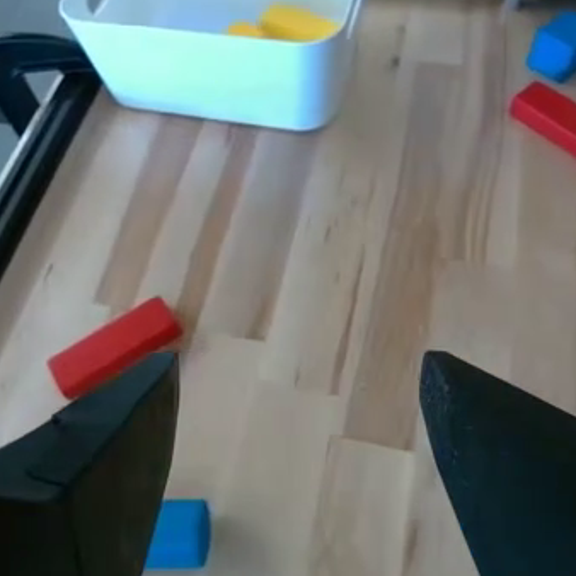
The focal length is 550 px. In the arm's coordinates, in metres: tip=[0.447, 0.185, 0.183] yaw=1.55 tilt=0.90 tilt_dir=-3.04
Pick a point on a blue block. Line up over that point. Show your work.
Blue block: at (568, 38)
Going straight down, the gripper lands at: (338, 518)
Gap right in the image ≈ 0.177 m
Gap up in the image ≈ 0.294 m
Image right, in the arm's axes = (cos(yaw), sin(yaw)) = (cos(1.55), sin(1.55)) = (0.021, 1.000)
Image up, in the arm's axes = (-sin(yaw), cos(yaw)) = (-1.000, 0.021)
Move = gap right × image right + gap up × image up = 0.177 × (0.021, 1.000) + 0.294 × (-1.000, 0.021) = (-0.290, 0.183) m
New position = tip + move = (0.447, 0.185) + (-0.290, 0.183) = (0.157, 0.368) m
Distance to move = √((-0.290)² + 0.183²) = 0.343 m
Lined up to begin with (within 0.02 m)? 0.343 ≥ 0.02, so no
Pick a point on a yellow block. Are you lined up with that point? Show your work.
Yellow block: at (292, 23)
Going straight down, the gripper lands at: (338, 518)
Gap right in the image ≈ -0.009 m
Gap up in the image ≈ 0.351 m
Image right, in the arm's axes = (cos(yaw), sin(yaw)) = (cos(1.55), sin(1.55)) = (0.021, 1.000)
Image up, in the arm's axes = (-sin(yaw), cos(yaw)) = (-1.000, 0.021)
Move = gap right × image right + gap up × image up = -0.009 × (0.021, 1.000) + 0.351 × (-1.000, 0.021) = (-0.351, -0.002) m
New position = tip + move = (0.447, 0.185) + (-0.351, -0.002) = (0.096, 0.183) m
Distance to move = √((-0.351)² + (-0.002)²) = 0.351 m
Lined up (within 0.02 m)? 0.351 ≥ 0.02, so no
